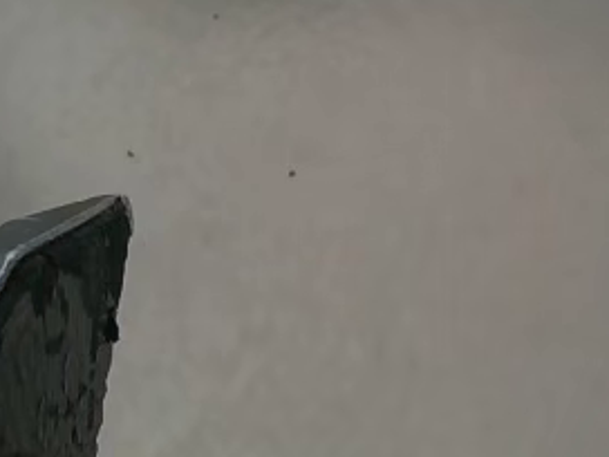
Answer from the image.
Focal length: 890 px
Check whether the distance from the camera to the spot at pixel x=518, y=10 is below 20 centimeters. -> no
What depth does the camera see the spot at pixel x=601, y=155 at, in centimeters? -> Its depth is about 24 centimeters.
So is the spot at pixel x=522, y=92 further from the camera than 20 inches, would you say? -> no
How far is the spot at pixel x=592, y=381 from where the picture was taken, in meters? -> That's 0.20 meters.
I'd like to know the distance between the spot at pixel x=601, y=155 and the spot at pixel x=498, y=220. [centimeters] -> Around 4 centimeters, point to point.
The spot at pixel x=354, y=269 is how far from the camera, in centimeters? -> About 20 centimeters.
